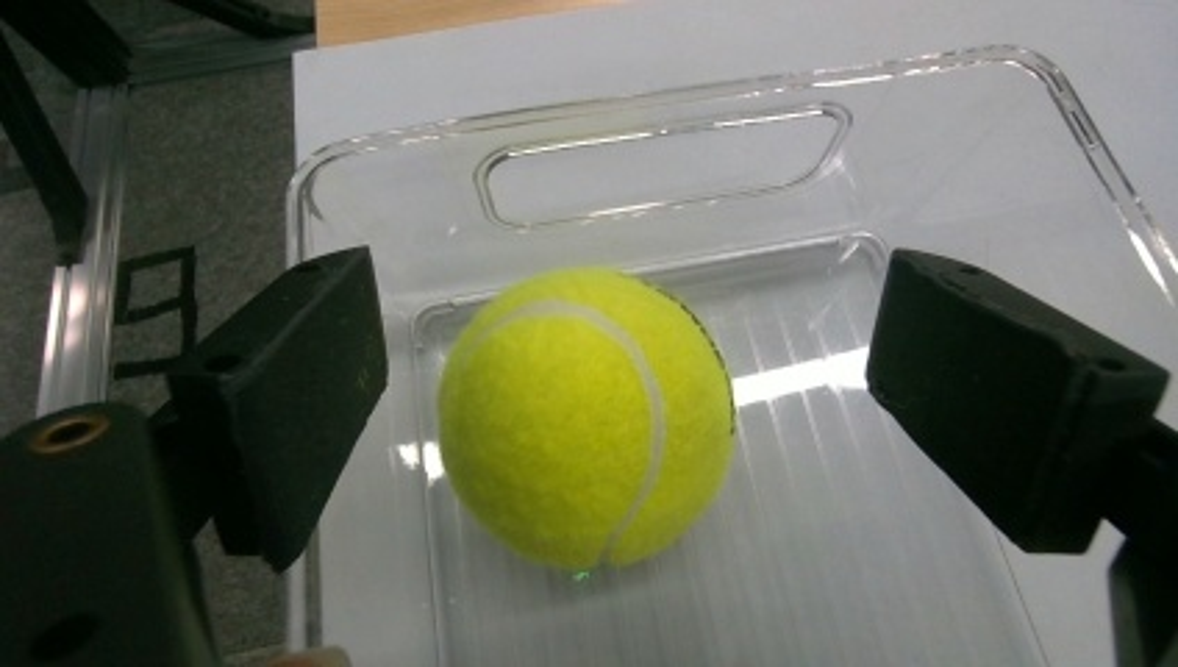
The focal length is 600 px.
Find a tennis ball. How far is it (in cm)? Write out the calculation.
Position in the image: (587, 412)
Endpoints: (586, 270), (586, 568)
Span in pixels = 568 - 270 = 298 px
Physical span ≈ 5.9 cm
Depth = focal length * physical span / span in pixels = 600 * 5.9 / 298 = 11.9 cm
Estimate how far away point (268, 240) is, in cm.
95.9
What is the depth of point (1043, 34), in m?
0.22
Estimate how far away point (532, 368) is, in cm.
11.1
